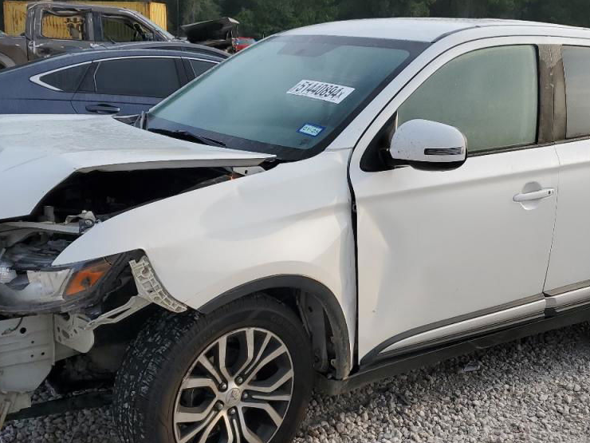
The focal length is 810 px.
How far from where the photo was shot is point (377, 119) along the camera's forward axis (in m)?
3.41

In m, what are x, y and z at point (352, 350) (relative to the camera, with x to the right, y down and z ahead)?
(0.24, 0.55, 3.40)

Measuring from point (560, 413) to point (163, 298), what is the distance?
7.62 ft

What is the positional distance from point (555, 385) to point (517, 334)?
54 centimetres

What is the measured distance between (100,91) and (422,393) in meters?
5.35

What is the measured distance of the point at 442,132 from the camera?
322 centimetres

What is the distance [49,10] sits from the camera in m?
12.5

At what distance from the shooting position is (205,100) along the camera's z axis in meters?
4.18

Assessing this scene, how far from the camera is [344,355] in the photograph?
3392mm

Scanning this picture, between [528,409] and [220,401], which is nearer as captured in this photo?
[220,401]

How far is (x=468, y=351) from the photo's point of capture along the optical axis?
3.92m

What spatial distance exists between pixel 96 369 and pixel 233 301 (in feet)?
2.43

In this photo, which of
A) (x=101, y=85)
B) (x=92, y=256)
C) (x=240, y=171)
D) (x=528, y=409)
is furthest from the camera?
(x=101, y=85)

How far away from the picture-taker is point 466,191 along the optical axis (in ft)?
11.8

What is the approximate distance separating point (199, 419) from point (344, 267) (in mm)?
827

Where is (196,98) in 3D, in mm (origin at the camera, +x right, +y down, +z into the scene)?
(-510, -635, 4264)

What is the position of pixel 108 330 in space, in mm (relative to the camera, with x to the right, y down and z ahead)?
(-745, 434, 3229)

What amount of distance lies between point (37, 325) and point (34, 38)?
10877 millimetres

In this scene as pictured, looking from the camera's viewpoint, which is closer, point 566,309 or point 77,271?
point 77,271

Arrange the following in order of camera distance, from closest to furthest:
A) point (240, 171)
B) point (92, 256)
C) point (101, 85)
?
point (92, 256)
point (240, 171)
point (101, 85)

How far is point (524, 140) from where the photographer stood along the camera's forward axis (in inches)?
154

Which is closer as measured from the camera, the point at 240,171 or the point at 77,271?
the point at 77,271

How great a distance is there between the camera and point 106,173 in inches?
141
